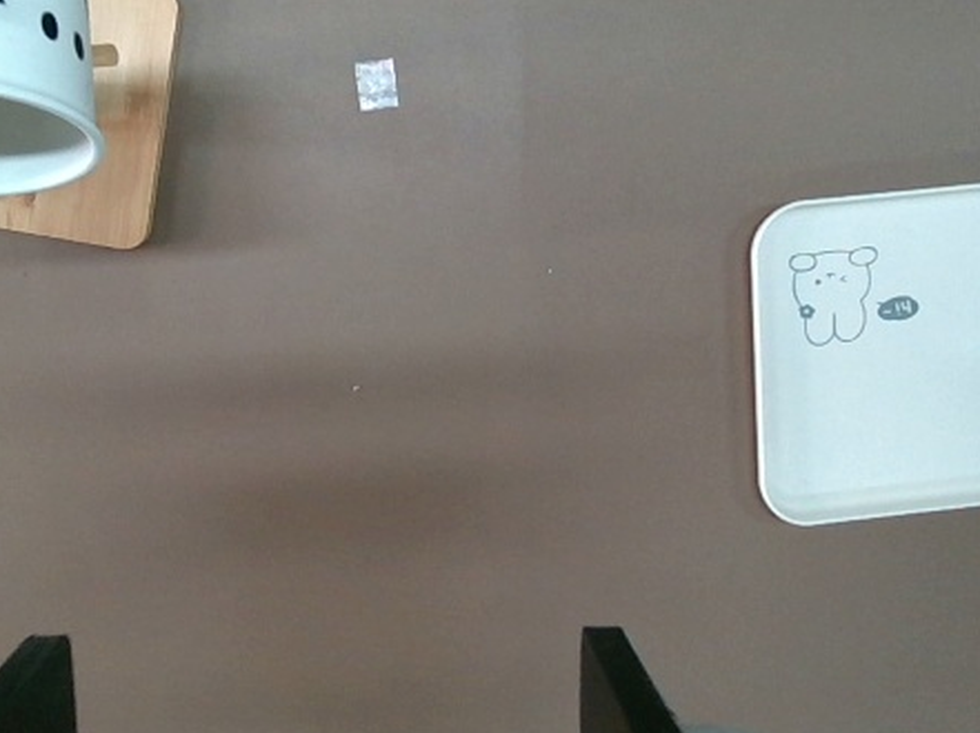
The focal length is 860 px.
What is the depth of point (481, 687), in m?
0.596
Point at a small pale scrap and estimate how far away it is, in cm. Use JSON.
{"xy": [376, 92], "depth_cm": 54.2}
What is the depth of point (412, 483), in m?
0.575
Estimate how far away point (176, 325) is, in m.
0.555
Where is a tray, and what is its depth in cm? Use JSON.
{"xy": [921, 314], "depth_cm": 57.2}
